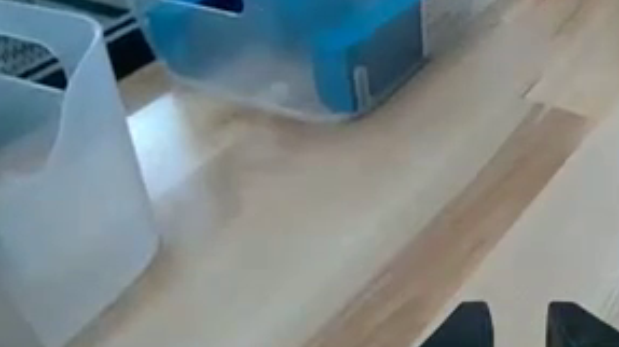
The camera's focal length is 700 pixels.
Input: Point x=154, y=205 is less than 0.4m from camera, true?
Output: yes
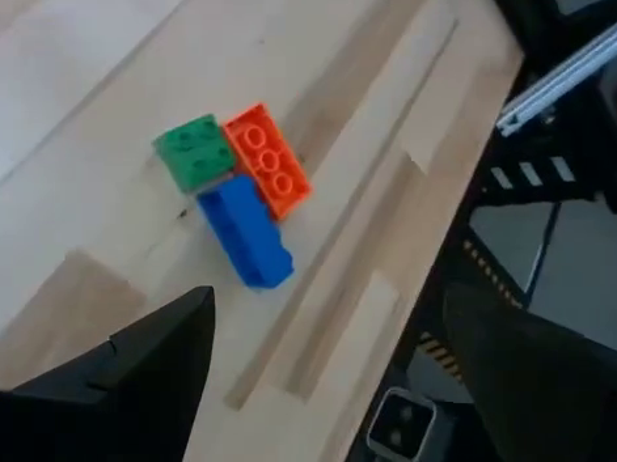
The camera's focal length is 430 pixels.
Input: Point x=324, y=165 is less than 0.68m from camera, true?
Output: yes
